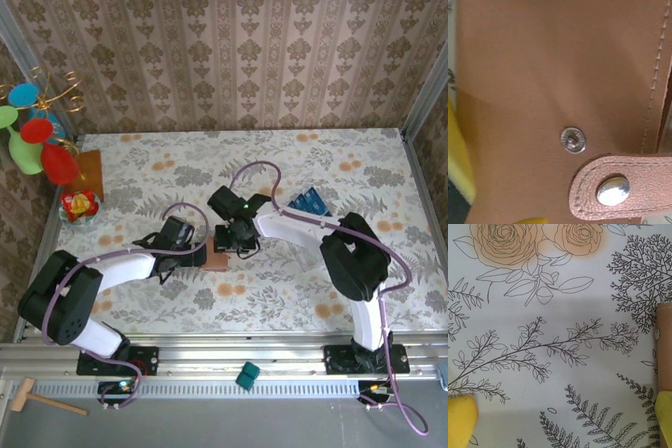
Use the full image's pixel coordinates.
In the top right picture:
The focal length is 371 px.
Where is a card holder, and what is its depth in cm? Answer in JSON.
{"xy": [562, 85], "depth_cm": 11.9}
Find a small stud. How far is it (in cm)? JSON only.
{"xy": [574, 140], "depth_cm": 12.2}
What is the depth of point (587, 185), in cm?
10.1
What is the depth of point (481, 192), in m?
0.14
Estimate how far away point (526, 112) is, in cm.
12.5
